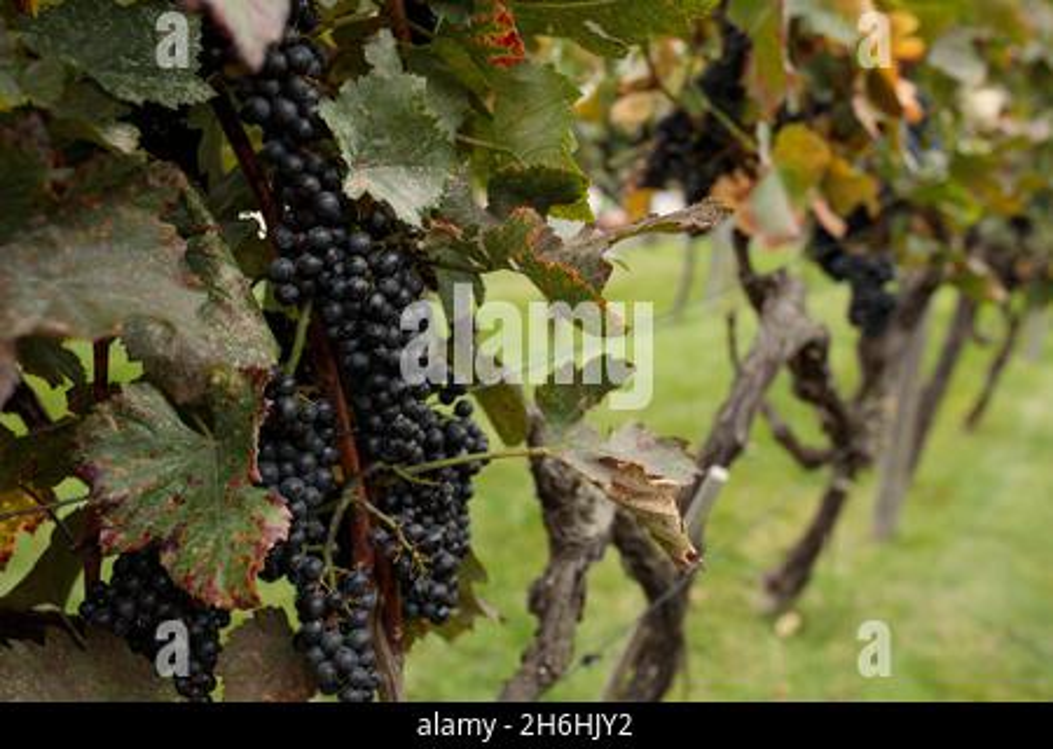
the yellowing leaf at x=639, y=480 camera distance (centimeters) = 108
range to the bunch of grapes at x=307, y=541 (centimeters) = 107
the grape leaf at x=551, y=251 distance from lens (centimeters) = 102
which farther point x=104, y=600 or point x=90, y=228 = point x=104, y=600
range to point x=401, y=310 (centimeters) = 103
